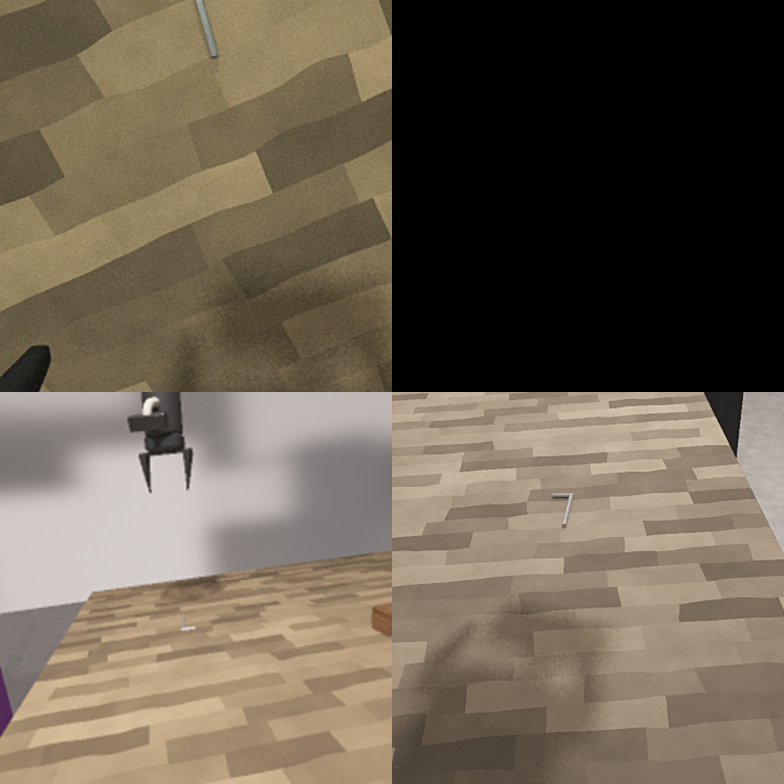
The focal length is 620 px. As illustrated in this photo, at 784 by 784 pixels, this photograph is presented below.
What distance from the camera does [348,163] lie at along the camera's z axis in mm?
372

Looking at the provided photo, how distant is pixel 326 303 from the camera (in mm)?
411

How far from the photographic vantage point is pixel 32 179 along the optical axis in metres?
0.38

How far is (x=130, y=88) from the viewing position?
1.170ft

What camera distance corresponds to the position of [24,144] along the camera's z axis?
0.37m

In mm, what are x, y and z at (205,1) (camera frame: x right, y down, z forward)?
(5, -107, 337)

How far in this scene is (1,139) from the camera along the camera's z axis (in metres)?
0.37

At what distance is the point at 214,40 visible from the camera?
34.1cm

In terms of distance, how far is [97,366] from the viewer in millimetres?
433

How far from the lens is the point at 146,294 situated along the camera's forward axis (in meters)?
0.41
